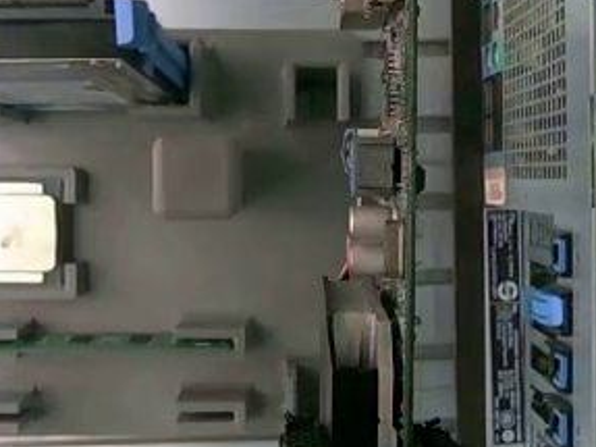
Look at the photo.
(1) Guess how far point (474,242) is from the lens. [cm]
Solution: About 41.8 centimeters.
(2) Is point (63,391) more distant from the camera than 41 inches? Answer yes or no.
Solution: no
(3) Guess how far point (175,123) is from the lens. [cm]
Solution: Point (175,123) sits about 42.5 centimeters away.
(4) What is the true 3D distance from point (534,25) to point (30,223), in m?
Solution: Close to 0.258 meters.
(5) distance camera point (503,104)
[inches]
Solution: Somewhere near 14.8 inches.
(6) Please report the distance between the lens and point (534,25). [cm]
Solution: Roughly 32.6 centimeters from the viewpoint.
